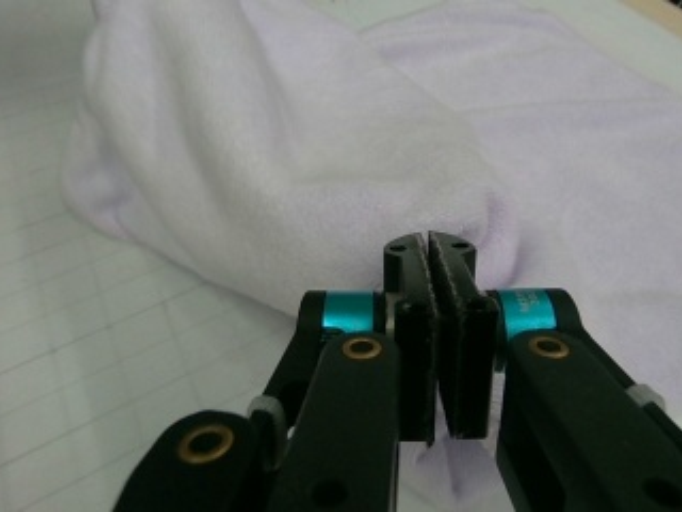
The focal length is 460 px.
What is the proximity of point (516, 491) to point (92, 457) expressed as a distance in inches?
6.63

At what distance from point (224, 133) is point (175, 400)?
107 millimetres

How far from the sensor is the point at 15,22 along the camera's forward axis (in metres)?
0.365

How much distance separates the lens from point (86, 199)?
0.244 meters

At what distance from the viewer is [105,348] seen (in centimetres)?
20.7

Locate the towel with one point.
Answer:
[278, 139]

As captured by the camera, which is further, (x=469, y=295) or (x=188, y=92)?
(x=188, y=92)

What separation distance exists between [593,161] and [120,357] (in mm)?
263

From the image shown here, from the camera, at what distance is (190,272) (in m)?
0.225

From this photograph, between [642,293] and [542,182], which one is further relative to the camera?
[542,182]

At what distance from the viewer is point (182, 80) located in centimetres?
18.7

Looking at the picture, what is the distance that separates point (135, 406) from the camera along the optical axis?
0.627ft

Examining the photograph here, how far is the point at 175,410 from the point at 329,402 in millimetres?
149

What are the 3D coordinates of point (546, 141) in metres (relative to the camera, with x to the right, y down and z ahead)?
(0.122, -0.067, 0.264)

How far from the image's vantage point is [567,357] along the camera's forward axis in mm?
66

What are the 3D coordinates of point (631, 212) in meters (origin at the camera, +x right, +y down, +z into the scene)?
(0.155, -0.023, 0.235)

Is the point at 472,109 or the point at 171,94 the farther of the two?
the point at 472,109

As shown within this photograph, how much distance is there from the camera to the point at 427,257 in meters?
0.112
